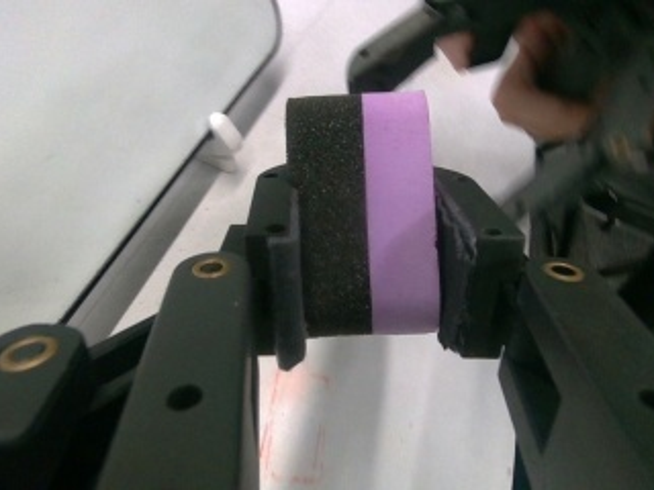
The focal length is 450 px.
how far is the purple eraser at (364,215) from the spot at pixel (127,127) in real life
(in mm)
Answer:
135 millimeters
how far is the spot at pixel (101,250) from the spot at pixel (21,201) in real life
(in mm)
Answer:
34 millimeters
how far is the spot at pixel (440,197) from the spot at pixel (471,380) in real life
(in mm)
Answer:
144 millimeters
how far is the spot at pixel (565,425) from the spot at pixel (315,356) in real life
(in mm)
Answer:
153 millimeters
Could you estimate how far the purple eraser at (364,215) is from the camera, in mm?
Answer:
105 millimeters
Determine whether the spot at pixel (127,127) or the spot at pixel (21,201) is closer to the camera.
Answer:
the spot at pixel (21,201)
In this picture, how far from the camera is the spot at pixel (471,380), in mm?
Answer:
218 millimeters
